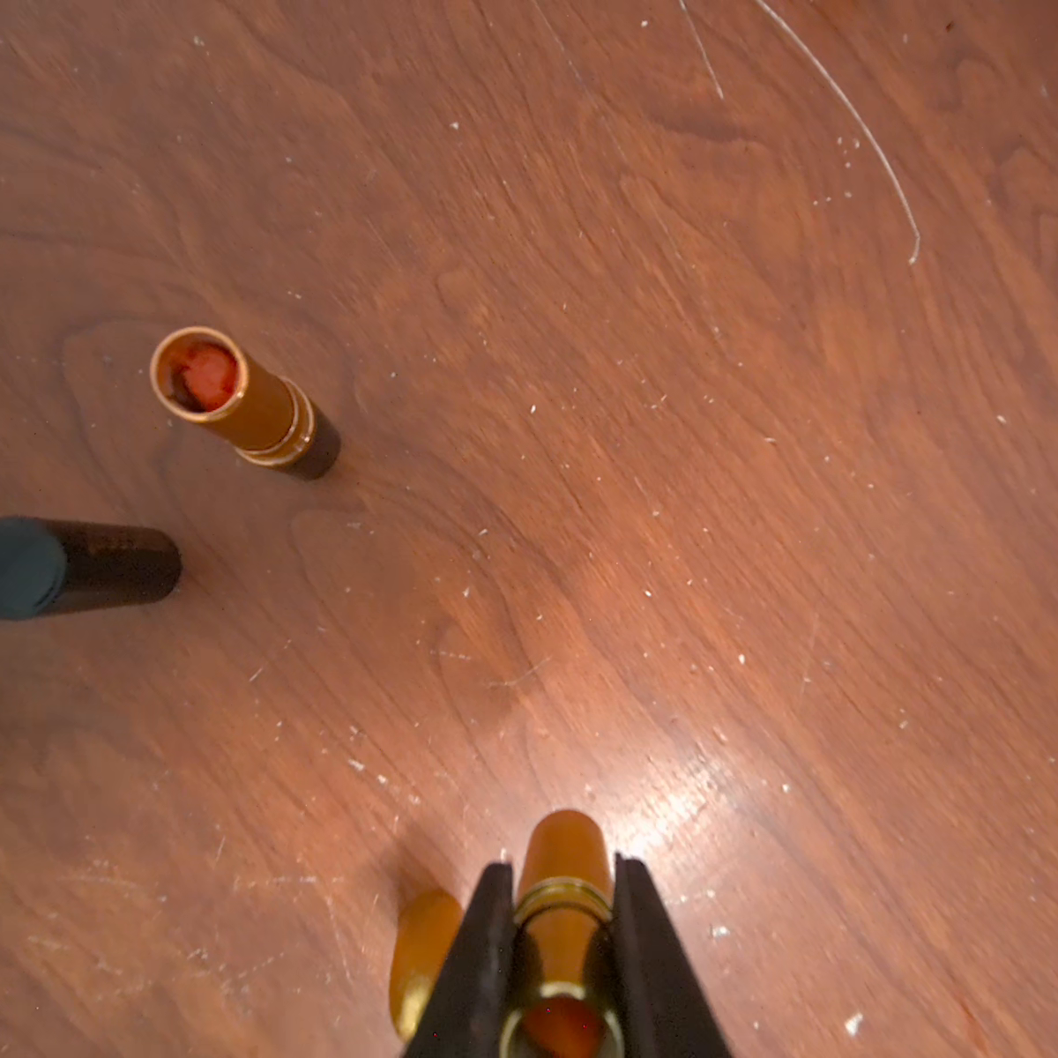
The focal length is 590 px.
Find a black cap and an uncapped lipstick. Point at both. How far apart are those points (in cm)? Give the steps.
Black cap: pixel (55, 568), depth: about 12.4 cm
Uncapped lipstick: pixel (241, 405), depth: about 11.5 cm
Gap across the image: about 5.4 cm
Depth gap = 12.4 - 11.5 = 0.9 cm
Total distance = sqrt(gap across the image^2 + depth gap^2) = sqrt(5.4^2 + 0.9^2) = 5.5 cm
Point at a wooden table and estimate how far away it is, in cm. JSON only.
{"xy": [835, 548], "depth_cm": 19.7}
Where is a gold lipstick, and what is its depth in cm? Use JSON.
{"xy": [563, 838], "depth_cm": 9.4}
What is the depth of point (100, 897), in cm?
16.5
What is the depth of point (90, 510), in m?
0.166
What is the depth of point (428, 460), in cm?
17.8
